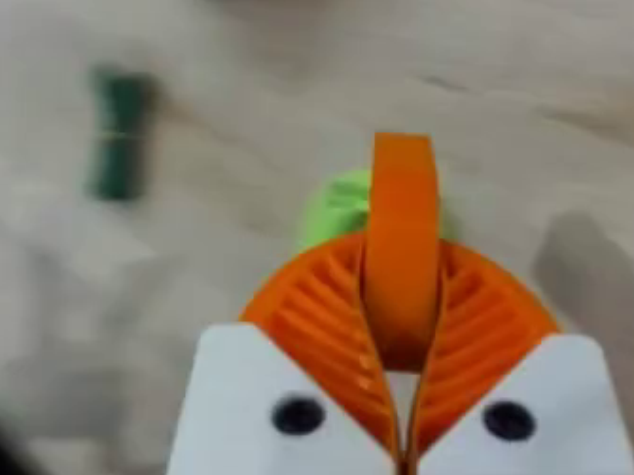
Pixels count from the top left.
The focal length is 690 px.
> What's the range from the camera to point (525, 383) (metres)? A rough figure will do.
roughly 0.14 m
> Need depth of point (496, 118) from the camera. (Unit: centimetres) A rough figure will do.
roughly 40 cm
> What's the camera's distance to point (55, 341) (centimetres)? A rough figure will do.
roughly 58 cm
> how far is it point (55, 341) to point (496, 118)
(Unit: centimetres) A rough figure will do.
roughly 40 cm
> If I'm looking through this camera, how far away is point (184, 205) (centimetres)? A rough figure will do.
roughly 53 cm
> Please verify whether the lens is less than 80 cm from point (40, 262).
yes
